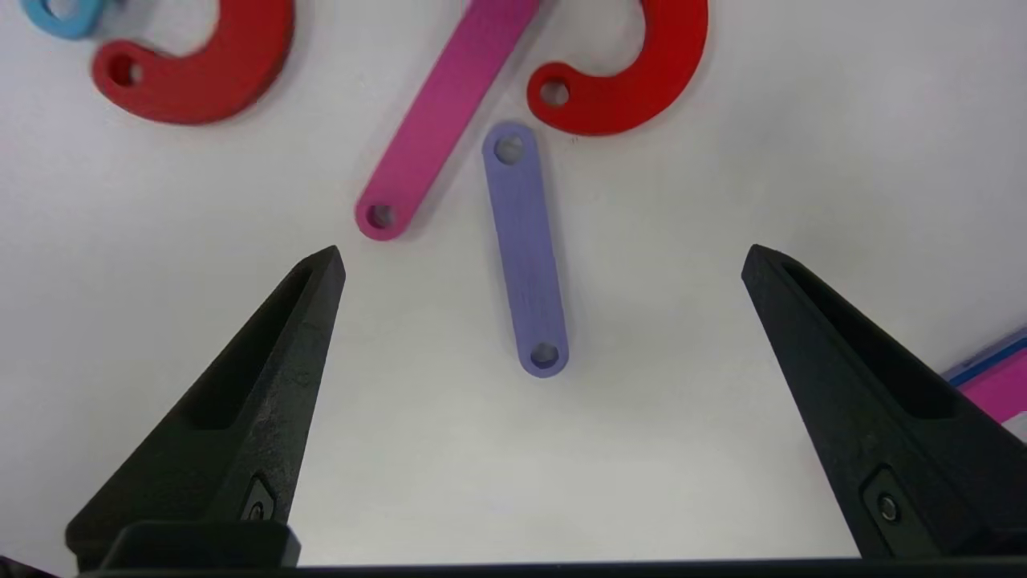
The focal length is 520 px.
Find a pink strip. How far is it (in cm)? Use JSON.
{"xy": [450, 112], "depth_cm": 16.7}
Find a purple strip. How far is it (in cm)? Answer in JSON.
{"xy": [525, 248], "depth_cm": 17.6}
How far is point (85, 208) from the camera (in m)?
0.172
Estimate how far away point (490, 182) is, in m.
0.172
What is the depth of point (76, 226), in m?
0.173
